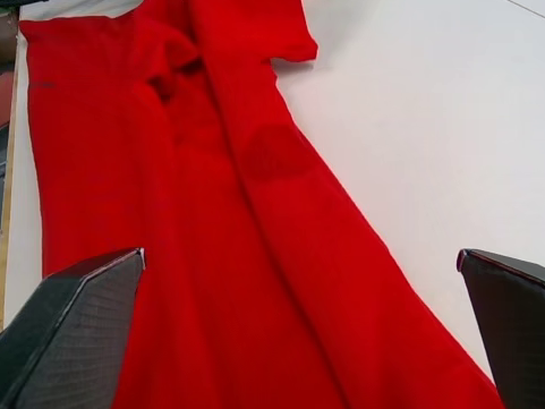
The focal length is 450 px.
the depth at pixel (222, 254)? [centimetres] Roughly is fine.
19 cm
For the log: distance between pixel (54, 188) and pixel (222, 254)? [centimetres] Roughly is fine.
10 cm
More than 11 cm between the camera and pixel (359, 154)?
Yep
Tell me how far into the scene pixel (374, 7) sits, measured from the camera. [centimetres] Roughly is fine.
36 cm
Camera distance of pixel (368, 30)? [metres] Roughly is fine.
0.34 m
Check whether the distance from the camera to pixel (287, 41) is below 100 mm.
Nope
